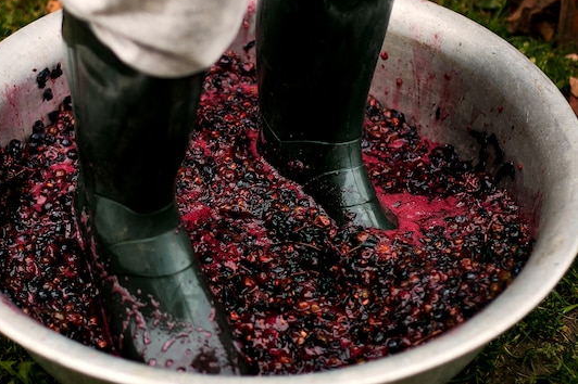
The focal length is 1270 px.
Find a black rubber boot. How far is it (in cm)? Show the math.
Location: (141, 207)
Endpoints: (83, 22), (180, 367)
Span in pixels = √((180 - 83)² + (367 - 22)²) = 358 px
Real span ≈ 32.0 cm
Distance = focal length × real span / span in pixels = 1270 × 32.0 / 358 = 113.5 cm
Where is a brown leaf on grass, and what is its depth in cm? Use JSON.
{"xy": [535, 10], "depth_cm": 177.6}
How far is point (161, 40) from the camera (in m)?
0.959
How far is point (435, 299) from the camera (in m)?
1.209
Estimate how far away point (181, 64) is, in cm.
98.5
